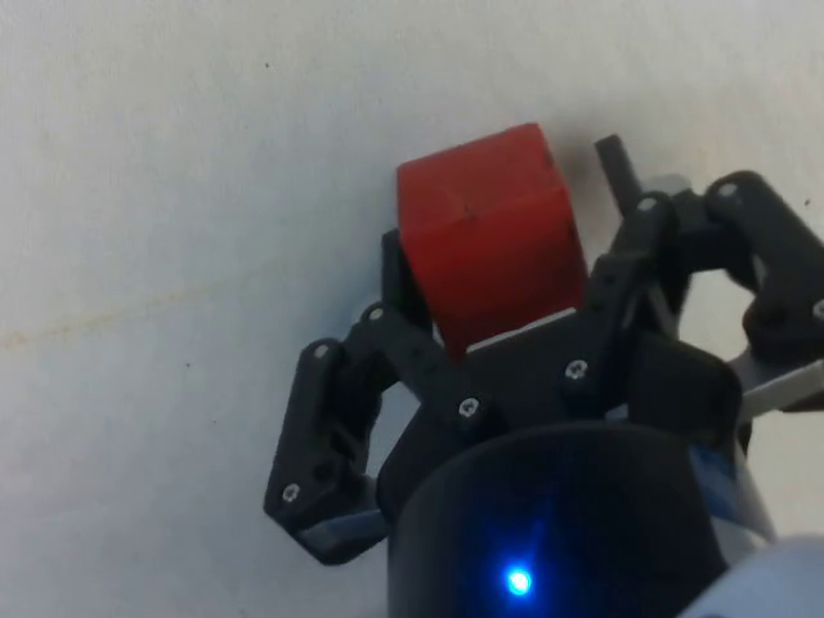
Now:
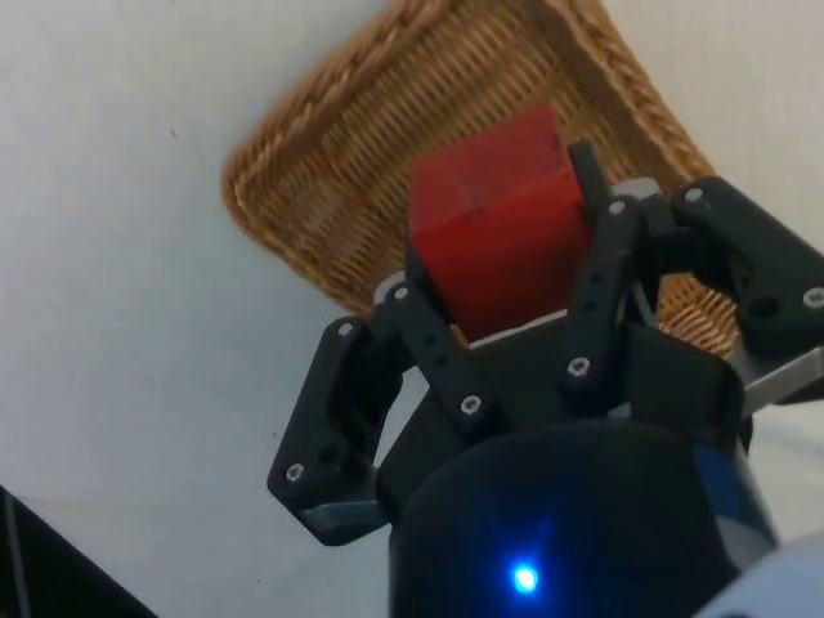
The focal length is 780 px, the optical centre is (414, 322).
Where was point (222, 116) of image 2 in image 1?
out of view
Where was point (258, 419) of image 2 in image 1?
out of view
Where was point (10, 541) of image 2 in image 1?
out of view
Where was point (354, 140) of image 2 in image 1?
out of view
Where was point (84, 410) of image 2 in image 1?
out of view
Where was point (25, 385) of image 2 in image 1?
out of view
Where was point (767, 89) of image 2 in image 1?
out of view
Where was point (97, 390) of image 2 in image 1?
out of view
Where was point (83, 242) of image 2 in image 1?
out of view
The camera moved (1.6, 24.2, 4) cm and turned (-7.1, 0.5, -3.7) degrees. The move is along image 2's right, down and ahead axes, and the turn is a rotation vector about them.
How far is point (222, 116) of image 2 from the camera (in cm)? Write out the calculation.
Same point in image 1: out of view, so can't triangulate
Estimated depth ≈ 41.2 cm
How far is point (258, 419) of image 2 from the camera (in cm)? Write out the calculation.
Same point in image 1: out of view, so can't triangulate
Estimated depth ≈ 57.2 cm
